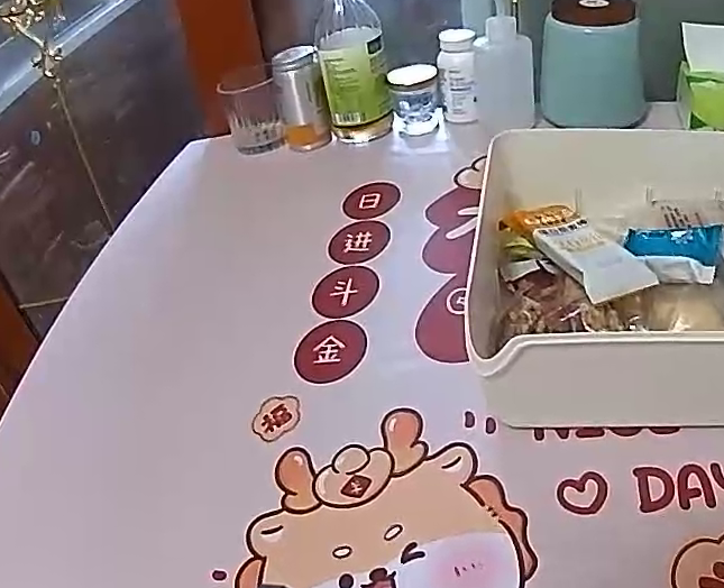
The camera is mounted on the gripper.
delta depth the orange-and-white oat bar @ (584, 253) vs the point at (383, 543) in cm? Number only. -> 6.1
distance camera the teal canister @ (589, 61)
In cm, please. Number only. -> 63.2
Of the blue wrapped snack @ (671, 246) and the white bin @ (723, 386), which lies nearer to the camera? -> white bin
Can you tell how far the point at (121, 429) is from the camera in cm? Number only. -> 49.8
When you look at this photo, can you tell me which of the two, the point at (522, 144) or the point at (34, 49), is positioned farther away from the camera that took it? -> point at (34, 49)
